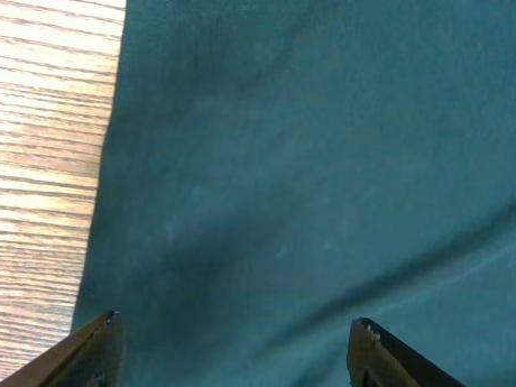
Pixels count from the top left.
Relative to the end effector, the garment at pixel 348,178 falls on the right.
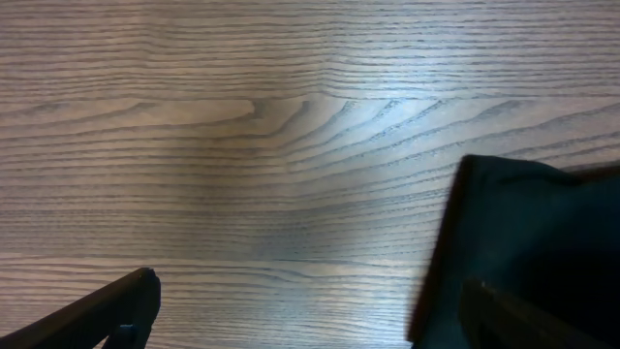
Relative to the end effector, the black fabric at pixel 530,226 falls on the right.
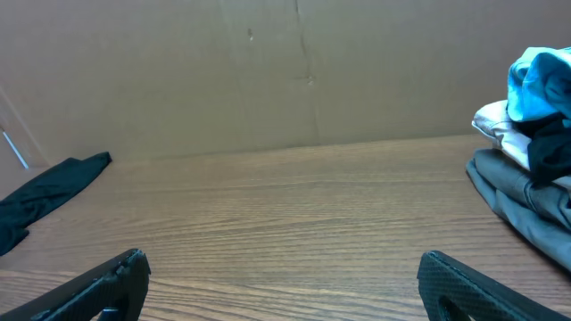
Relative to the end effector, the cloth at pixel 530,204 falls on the right.
